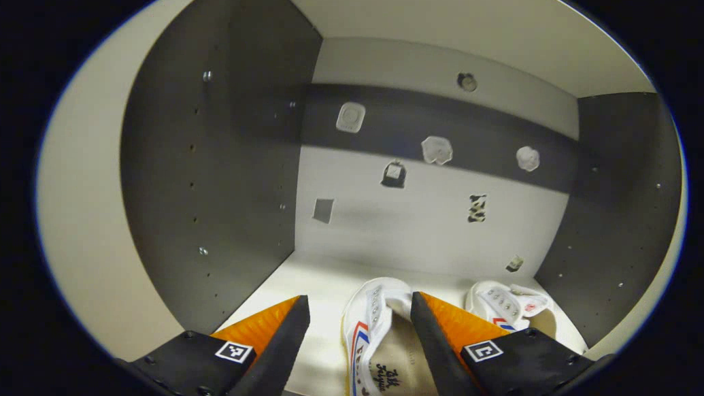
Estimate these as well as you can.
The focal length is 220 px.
Let me know the depth of the point at [326, 285]. In cm, please. Answer in a sentence.

It's 28.5 centimeters away.

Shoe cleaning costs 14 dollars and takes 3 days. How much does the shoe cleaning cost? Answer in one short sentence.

The shoe cleaning costs 14 dollars.

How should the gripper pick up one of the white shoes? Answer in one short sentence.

Grip the shoe gently by its sides and lift it slowly so it doesn't get crushed or slip.

How much distance lies between the spot at [304, 93] and the spot at [183, 217], point to point (cm)? Answer in a sentence.

They're about 24.4 centimeters apart.

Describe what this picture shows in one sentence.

A gripper with orange and black fingers points at white shoes with red and blue stripes, lying on a pale surface in front of a grey panel with several small patches or cutouts and darker panels at the sides.

Between the spot at [183, 217] and the spot at [304, 93], how much farther out is the latter (cm)? Answer in a sentence.

The spot at [304, 93] is 15.0 centimeters farther back.

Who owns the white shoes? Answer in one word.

Unknown

What is the Euclidean distance between the spot at [499, 160] and the point at [326, 285] (cm)? Tell me briefly.

approx 32.7 centimeters

